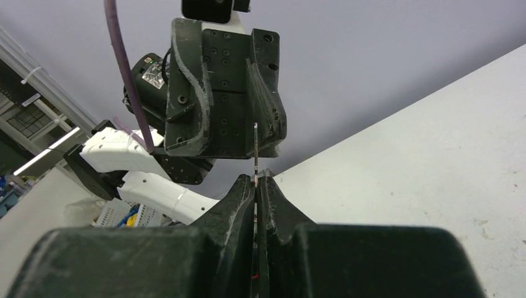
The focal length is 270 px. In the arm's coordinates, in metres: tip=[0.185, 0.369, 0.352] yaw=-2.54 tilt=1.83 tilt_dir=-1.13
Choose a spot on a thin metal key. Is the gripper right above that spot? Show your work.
Thin metal key: at (255, 149)
Spot straight below the gripper: below the picture
Offset right in the picture: about 0.001 m
Offset up in the picture: about 0.027 m
Picture right, in the arm's axes = (cos(yaw), sin(yaw)) = (cos(-2.54), sin(-2.54)) = (-0.824, -0.566)
Picture up, in the arm's axes = (-sin(yaw), cos(yaw)) = (0.566, -0.824)
Move = offset right * picture right + offset up * picture up = 0.001 * (-0.824, -0.566) + 0.027 * (0.566, -0.824) = (0.014, -0.023) m
New position = tip + move = (0.185, 0.369) + (0.014, -0.023) = (0.199, 0.346) m
Distance to move = sqrt(0.014^2 + (-0.023)^2) = 0.027 m
Lined up (within 0.02 m)? 0.027 >= 0.02, so no
